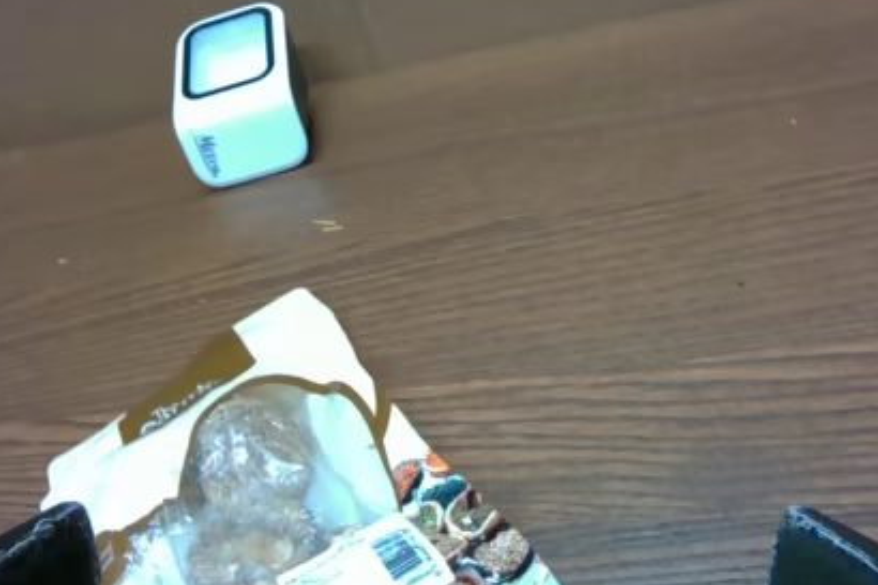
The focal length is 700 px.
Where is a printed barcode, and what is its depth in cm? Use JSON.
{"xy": [405, 560], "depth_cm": 22.4}
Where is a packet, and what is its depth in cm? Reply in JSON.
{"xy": [311, 556], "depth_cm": 23.8}
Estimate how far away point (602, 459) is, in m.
0.270
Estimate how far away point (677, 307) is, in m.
0.317
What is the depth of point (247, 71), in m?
0.498
